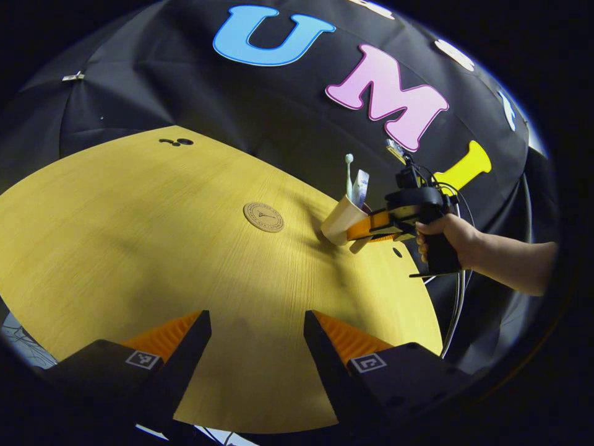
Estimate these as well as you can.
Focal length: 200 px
**Identify the one closer to the camera: the spot at x=274, y=101 or the spot at x=129, y=211.
a: the spot at x=274, y=101 b: the spot at x=129, y=211**
b

**Of the two, the spot at x=165, y=303 and the spot at x=150, y=339, which is closest to the camera?
a: the spot at x=150, y=339 b: the spot at x=165, y=303**
a

**How far would I have to move to get from the spot at x=165, y=303 to the spot at x=260, y=267 in a straight line?
a: 10.2 inches b: 6.0 inches**
b

**If you measured from the camera, would the spot at x=344, y=135 or the spot at x=260, y=267 be closer?
a: the spot at x=344, y=135 b: the spot at x=260, y=267**
b

**What's the range from the camera to the spot at x=326, y=160?
a: 24.5 inches b: 35.9 inches c: 16.7 inches**
a

**Not the pixel distance, the real one: how far is the spot at x=326, y=160 from the spot at x=150, y=339?
a: 65.2 inches b: 25.9 inches c: 41.1 inches**
b

